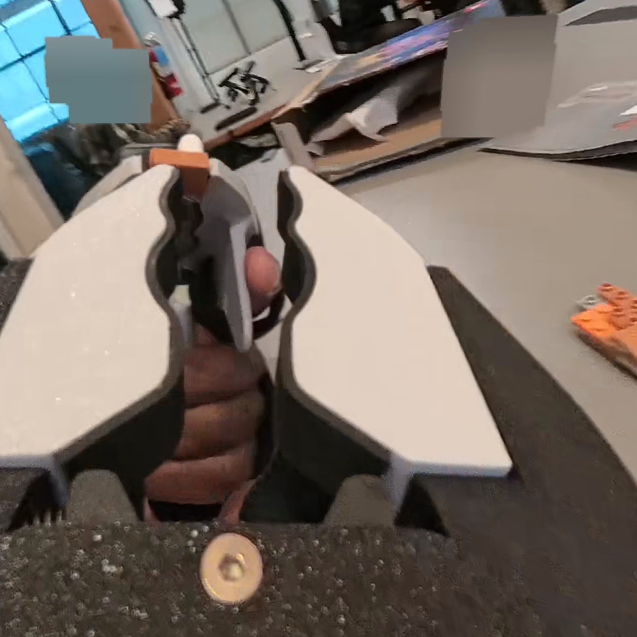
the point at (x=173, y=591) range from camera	5 cm
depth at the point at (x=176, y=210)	12 cm
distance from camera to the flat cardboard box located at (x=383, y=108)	58 cm
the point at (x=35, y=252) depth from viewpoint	9 cm
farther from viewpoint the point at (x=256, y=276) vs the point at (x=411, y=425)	the point at (x=256, y=276)
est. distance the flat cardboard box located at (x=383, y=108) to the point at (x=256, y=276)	48 cm
